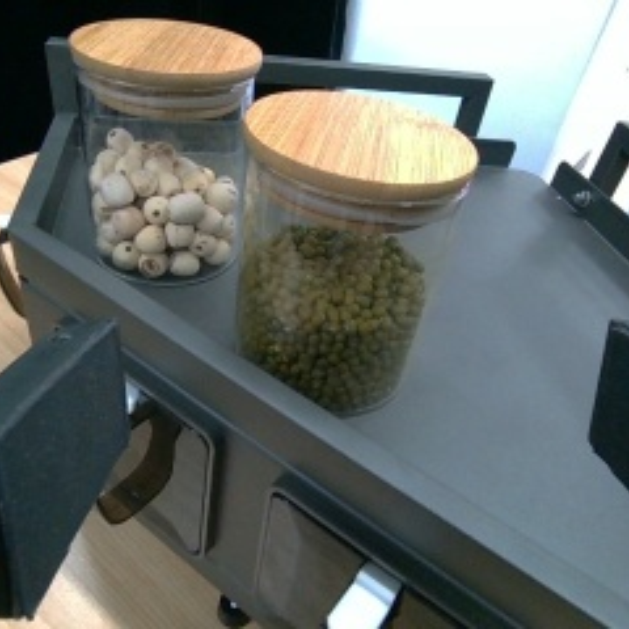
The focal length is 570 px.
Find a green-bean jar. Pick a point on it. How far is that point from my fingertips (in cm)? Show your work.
Where the fingertips would meet: at (352, 346), depth ~ 11.2 cm
Green-bean jar: at (360, 166), depth ~ 14.1 cm
Ahead = object depth - fingertip depth = 14.1 - 11.2 = 2.9 cm
Right of the fingertips ~ 0.4 cm
Down from the fingertips ~ -4.3 cm
Straight-line distance = sqrt(ahead**2 + right**2 + down**2) = sqrt(2.9**2 + 0.4**2 + (-4.3)**2) = 5.2 cm
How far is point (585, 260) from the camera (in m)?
0.295
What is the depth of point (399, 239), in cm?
15.0
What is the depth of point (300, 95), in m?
0.179
